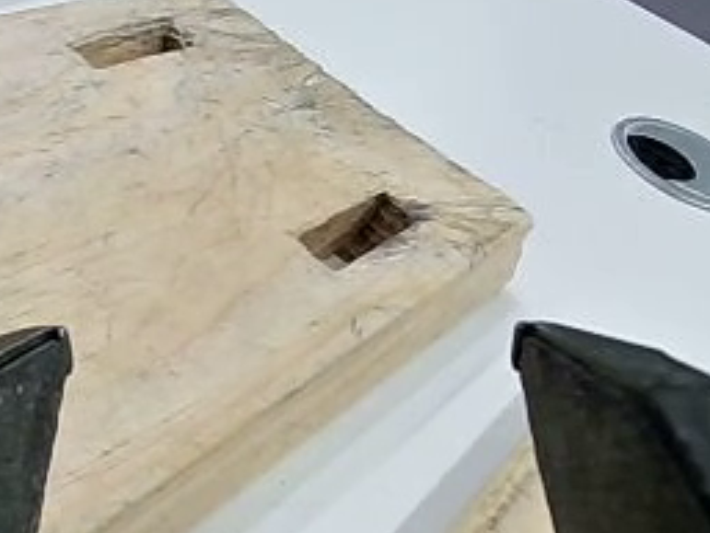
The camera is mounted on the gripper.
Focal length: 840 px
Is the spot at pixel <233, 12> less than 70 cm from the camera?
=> Yes
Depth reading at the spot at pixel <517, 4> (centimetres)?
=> Roughly 40.7 cm
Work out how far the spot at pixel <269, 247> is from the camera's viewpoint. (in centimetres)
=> Roughly 18.7 cm
